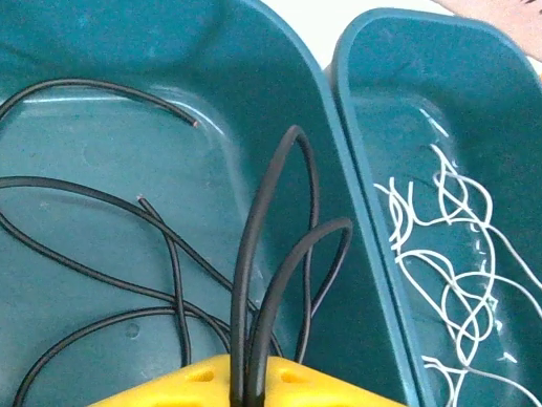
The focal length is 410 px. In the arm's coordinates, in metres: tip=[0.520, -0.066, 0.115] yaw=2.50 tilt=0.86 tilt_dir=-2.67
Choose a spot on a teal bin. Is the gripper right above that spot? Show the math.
Teal bin: at (423, 80)
Going straight down, the gripper lands at: (145, 363)
Gap right in the image: about 0.157 m
Gap up in the image: about 0.173 m
Image right, in the arm's axes = (cos(yaw), sin(yaw)) = (cos(2.50), sin(2.50)) = (-0.801, 0.598)
Image up, in the arm's axes = (-sin(yaw), cos(yaw)) = (-0.598, -0.801)
Move = gap right * image right + gap up * image up = 0.157 * (-0.801, 0.598) + 0.173 * (-0.598, -0.801) = (-0.229, -0.045) m
Target = tip + move = (0.520, -0.066) + (-0.229, -0.045) = (0.291, -0.111) m
Length of the move = sqrt((-0.229)^2 + (-0.045)^2) = 0.233 m
Lined up (within 0.02 m)? 0.233 >= 0.02, so no
